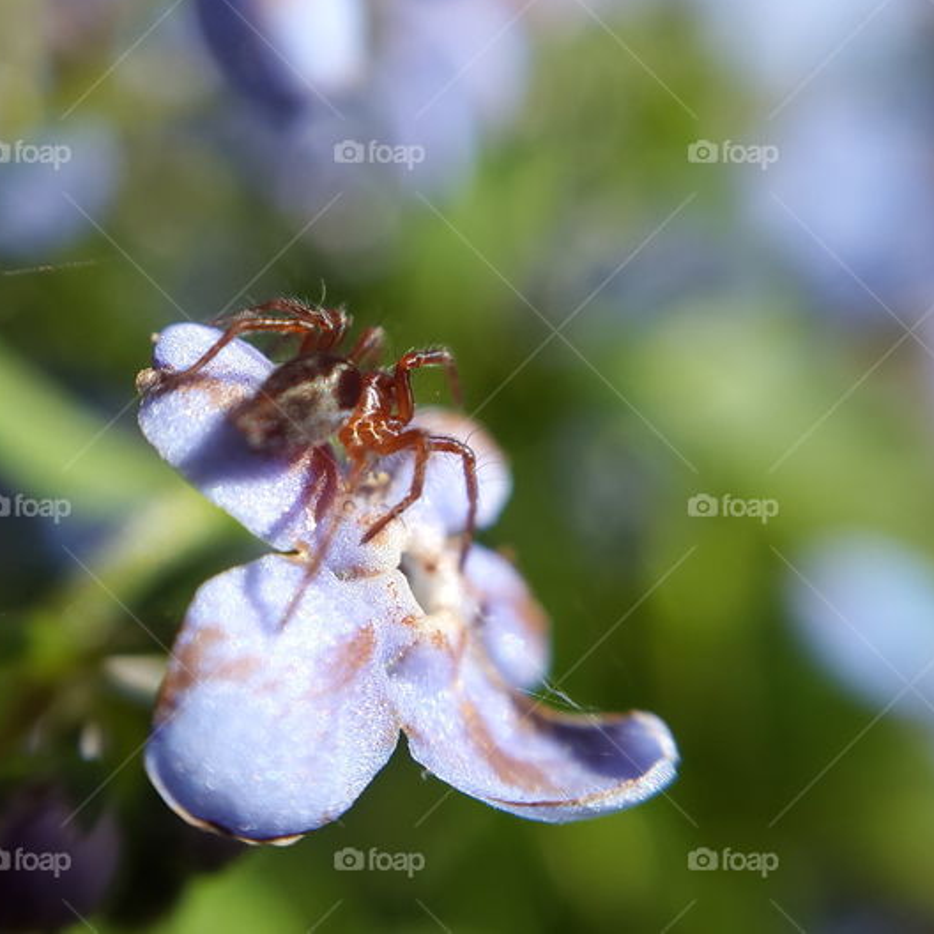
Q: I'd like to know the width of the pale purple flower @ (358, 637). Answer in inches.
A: 0.4 in
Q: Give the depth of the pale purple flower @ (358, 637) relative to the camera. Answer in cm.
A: 4.2 cm
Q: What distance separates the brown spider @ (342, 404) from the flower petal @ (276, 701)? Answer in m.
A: 0.006 m
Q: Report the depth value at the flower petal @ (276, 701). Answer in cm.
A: 4.0 cm
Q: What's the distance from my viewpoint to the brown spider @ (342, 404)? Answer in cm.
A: 4.4 cm
